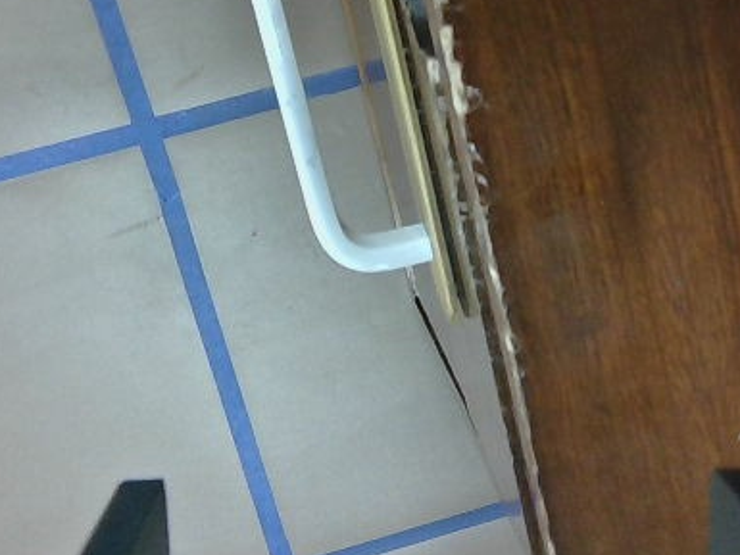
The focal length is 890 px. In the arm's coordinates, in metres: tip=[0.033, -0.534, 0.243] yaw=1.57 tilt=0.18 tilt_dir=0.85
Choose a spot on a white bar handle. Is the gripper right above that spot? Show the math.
White bar handle: at (393, 248)
Going straight down, the gripper lands at: (318, 178)
Gap right in the image: about 0.009 m
Gap up in the image: about 0.017 m (as if seen from straight overhead; perspective puts the point's pixel below the landing spot)
Image right, in the arm's axes = (cos(yaw), sin(yaw)) = (cos(1.57), sin(1.57)) = (0.001, 1.000)
Image up, in the arm's axes = (-sin(yaw), cos(yaw)) = (-1.000, 0.001)
Move = gap right * image right + gap up * image up = 0.009 * (0.001, 1.000) + 0.017 * (-1.000, 0.001) = (-0.017, 0.009) m
Target = tip + move = (0.033, -0.534) + (-0.017, 0.009) = (0.016, -0.525) m
Length of the move = sqrt((-0.017)^2 + 0.009^2) = 0.019 m
Lined up (within 0.02 m)? 0.019 < 0.02, so yes
